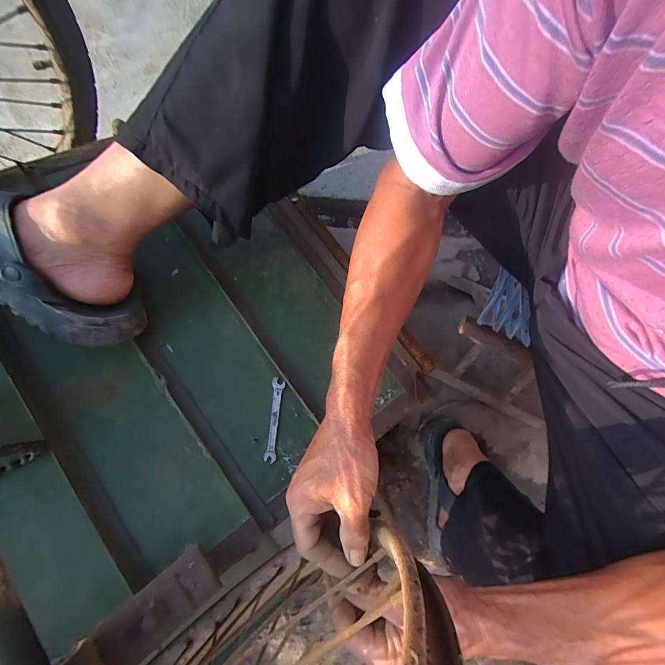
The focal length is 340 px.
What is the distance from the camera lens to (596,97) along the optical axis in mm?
202

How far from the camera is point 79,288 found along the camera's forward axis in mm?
365

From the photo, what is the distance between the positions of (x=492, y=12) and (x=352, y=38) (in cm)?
12.4

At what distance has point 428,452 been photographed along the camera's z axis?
0.700m

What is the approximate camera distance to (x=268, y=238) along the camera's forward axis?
52.6cm

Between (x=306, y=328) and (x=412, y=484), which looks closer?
(x=306, y=328)

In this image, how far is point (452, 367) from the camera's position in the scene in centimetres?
78.6

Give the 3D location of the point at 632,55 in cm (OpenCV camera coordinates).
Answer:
(15.5, -14.3, 17.6)

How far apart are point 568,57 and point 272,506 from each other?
0.468m

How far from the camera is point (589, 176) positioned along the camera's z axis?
0.758 ft

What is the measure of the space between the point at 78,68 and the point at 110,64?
50.5 centimetres

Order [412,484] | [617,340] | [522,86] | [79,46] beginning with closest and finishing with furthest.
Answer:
[522,86]
[617,340]
[79,46]
[412,484]

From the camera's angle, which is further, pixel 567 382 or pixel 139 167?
pixel 567 382

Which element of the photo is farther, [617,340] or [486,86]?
[617,340]

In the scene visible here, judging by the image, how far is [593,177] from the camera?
0.229 metres

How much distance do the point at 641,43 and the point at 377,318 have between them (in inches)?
8.94

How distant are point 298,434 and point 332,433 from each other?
0.153 metres

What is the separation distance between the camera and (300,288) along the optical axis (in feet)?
1.670

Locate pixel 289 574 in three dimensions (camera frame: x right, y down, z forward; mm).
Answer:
(-56, 314, 443)

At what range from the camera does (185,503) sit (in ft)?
1.290

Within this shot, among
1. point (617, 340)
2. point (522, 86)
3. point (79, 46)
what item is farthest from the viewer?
point (79, 46)

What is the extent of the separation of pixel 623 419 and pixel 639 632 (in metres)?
0.173

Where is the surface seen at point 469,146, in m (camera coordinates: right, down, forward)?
(0.103, -0.140, 0.257)
